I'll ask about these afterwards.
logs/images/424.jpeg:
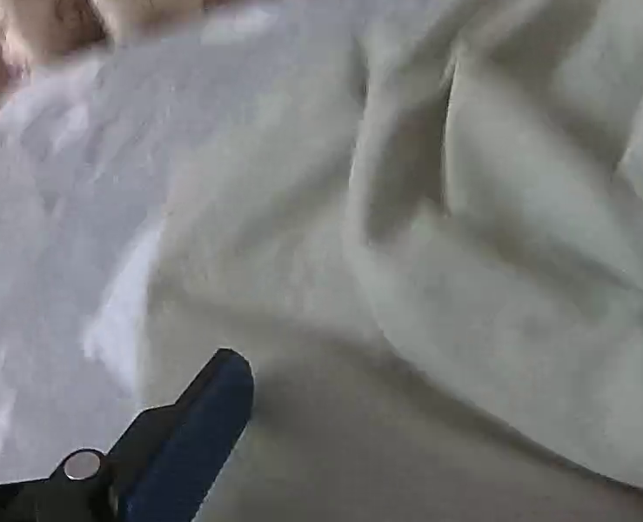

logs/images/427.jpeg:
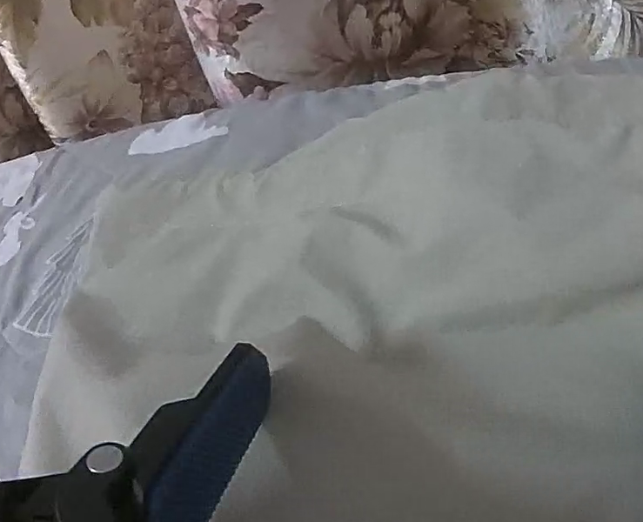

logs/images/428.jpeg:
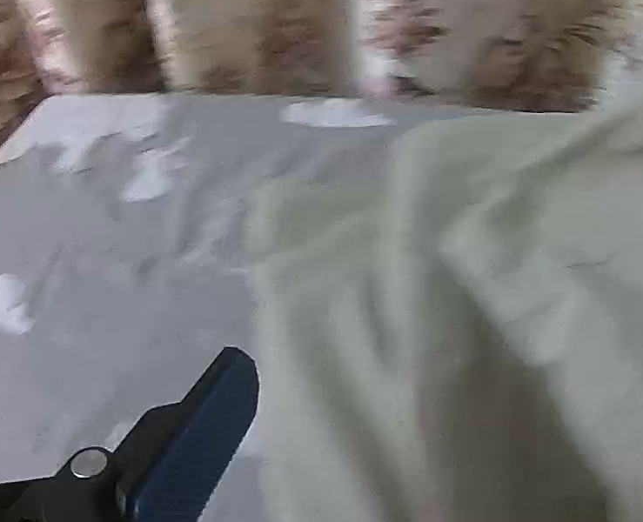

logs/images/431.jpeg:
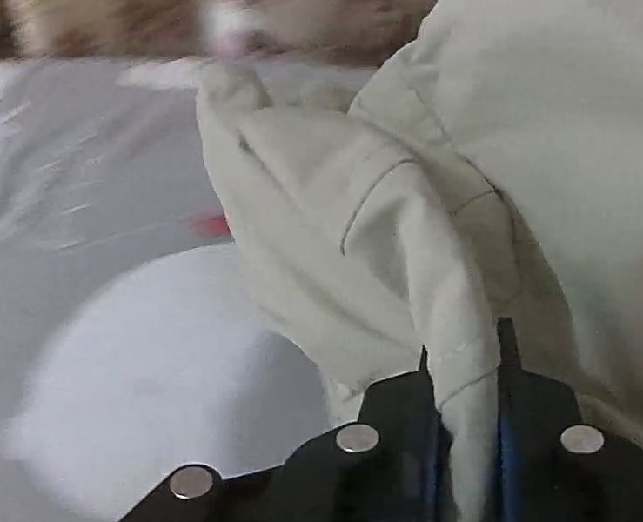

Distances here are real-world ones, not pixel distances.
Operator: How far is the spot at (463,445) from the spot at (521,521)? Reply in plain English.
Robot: Around 2 cm, point to point.
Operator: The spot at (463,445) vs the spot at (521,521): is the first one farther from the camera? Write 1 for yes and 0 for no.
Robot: 1
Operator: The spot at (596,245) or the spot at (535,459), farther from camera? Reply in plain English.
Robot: Probably the spot at (596,245).
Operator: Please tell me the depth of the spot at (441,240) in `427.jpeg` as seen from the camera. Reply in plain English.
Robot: About 14 cm from the camera.
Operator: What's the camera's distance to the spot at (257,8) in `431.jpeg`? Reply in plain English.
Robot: I'd estimate 31 cm.
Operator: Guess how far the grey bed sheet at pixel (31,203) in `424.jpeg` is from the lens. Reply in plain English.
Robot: 29 cm.
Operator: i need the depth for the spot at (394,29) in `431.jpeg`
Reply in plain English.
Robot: 38 cm, roughly.
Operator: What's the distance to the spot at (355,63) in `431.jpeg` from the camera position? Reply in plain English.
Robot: About 37 cm.
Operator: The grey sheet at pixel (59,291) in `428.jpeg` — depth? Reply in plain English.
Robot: Maybe 30 cm.
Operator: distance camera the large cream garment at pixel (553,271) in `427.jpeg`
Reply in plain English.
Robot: Around 13 cm.
